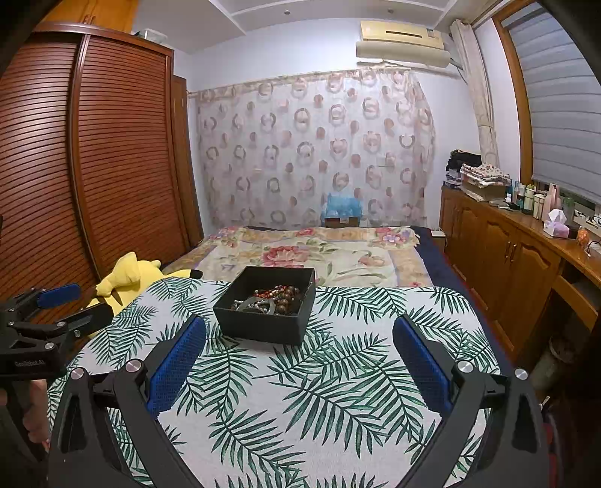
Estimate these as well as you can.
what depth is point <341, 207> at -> I'd say 207.6 cm.
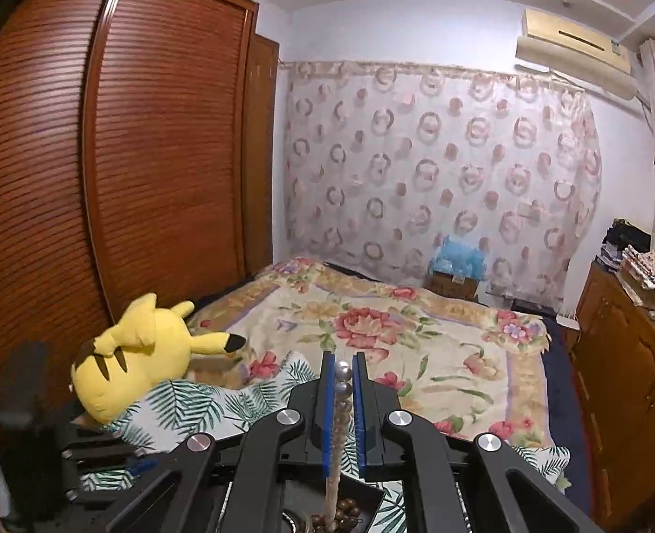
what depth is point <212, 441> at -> I'd say 6.4 cm.
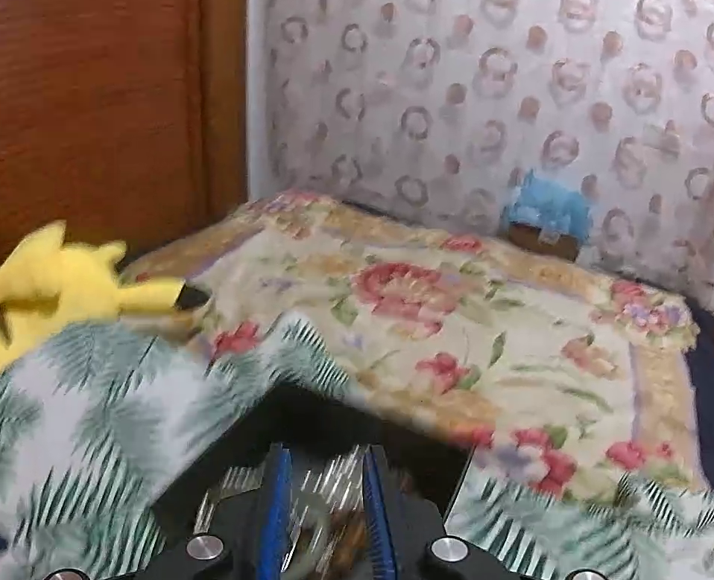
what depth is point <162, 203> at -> I'd say 120.8 cm.
